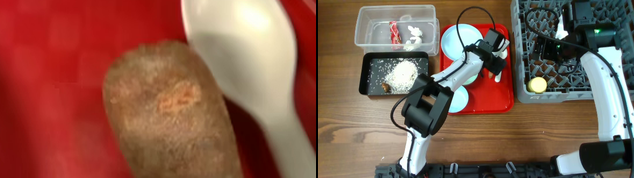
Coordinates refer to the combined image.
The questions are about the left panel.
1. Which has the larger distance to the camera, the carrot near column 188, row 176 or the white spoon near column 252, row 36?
The white spoon, it's more distant.
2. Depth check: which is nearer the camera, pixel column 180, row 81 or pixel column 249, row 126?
Pixel column 180, row 81 is closest.
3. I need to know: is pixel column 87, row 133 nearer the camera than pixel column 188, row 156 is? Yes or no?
No.
